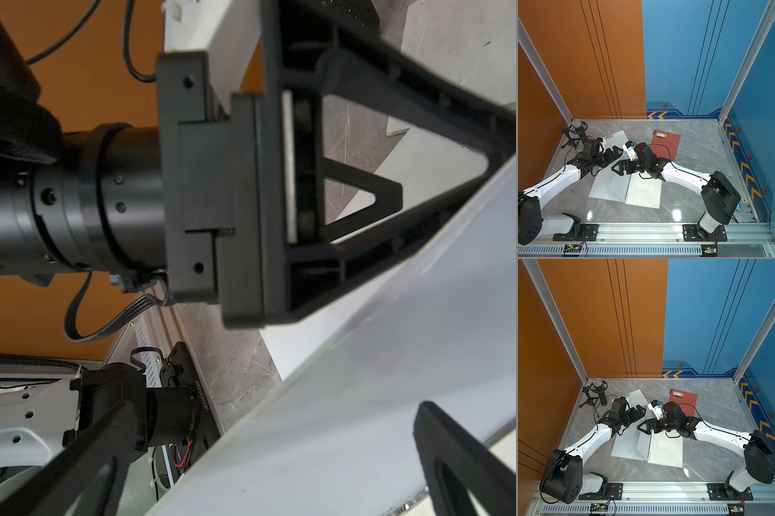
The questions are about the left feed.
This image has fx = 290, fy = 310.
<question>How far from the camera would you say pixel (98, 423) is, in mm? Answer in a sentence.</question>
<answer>The range from the camera to pixel (98, 423) is 86 millimetres.</answer>
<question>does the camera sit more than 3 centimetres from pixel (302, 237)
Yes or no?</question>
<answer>Yes</answer>
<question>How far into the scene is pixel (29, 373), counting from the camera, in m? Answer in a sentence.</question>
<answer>Measured from the camera, pixel (29, 373) is 0.582 metres away.</answer>
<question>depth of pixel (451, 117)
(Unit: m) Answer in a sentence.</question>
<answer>The estimated depth of pixel (451, 117) from the camera is 0.072 metres.</answer>
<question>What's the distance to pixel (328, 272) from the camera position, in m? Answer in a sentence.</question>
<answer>In this image, the depth of pixel (328, 272) is roughly 0.072 metres.</answer>
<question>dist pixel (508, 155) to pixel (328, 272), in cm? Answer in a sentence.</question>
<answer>The straight-line distance between pixel (508, 155) and pixel (328, 272) is 6.1 centimetres.</answer>
